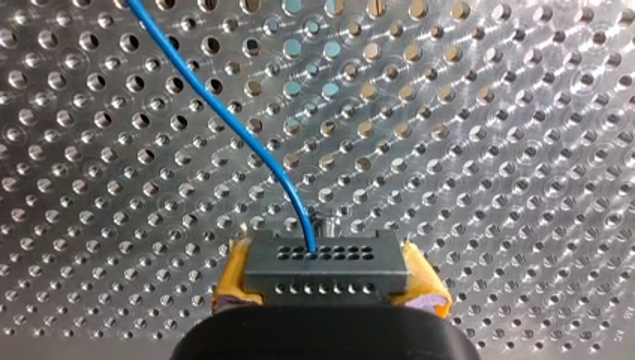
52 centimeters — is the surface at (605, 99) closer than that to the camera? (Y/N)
Y.
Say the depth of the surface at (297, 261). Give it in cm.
It's about 12.3 centimeters away.
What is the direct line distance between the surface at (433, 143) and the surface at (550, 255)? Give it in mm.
I'd say 111 millimeters.
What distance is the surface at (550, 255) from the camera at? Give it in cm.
28.3 centimeters or so.
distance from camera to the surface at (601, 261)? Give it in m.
It's roughly 0.283 meters from the lens.
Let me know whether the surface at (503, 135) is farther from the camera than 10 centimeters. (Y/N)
Y.
